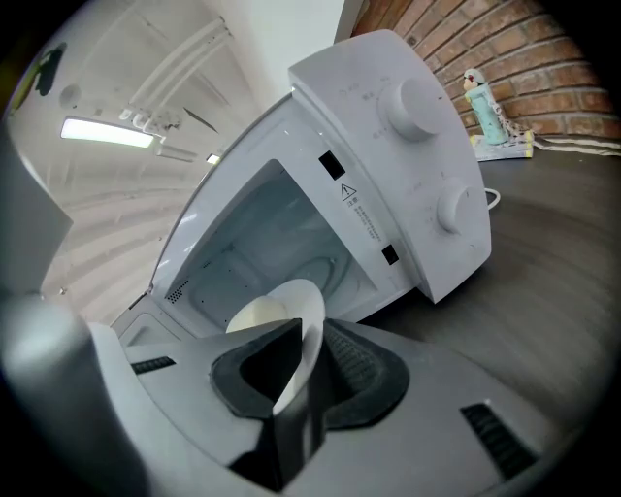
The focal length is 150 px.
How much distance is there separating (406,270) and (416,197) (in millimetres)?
91

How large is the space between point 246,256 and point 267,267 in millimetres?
72

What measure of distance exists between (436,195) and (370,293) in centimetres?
12.9

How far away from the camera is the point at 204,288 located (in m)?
0.261

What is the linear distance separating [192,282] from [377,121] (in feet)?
1.190

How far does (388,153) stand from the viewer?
0.077 metres

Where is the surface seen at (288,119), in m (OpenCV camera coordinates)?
(-0.019, -0.101, 0.094)

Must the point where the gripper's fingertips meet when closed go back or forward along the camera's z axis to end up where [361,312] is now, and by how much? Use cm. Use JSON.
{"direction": "forward", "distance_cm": 6.8}

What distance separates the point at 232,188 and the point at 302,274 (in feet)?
0.837

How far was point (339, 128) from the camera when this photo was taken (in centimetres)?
7.5

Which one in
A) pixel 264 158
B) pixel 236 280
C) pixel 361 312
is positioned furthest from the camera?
pixel 236 280

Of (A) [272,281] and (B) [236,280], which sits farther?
(A) [272,281]

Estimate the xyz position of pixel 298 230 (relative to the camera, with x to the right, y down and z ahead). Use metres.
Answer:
(-0.041, -0.047, 0.410)

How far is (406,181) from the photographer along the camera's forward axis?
0.083 metres

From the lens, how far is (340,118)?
0.230 ft

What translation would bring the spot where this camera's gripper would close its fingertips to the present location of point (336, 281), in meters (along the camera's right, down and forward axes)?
(0.045, 0.003, 0.124)

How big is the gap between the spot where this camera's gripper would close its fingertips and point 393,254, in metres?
0.106

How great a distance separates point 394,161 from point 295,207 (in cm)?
32.0

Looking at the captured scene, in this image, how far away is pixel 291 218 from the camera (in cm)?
39.4

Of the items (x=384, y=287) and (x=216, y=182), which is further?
(x=384, y=287)

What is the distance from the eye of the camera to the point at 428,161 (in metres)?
0.075

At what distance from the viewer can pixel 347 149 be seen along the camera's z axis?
0.296 feet

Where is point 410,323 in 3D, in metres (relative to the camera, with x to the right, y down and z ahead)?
(0.117, 0.092, 0.144)

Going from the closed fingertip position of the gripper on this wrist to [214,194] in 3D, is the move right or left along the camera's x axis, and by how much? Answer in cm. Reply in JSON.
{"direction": "left", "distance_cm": 8.5}

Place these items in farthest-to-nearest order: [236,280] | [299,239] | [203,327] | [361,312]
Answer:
[299,239] > [236,280] > [203,327] > [361,312]

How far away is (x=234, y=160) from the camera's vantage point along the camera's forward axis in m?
0.106

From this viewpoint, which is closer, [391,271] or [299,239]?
[391,271]
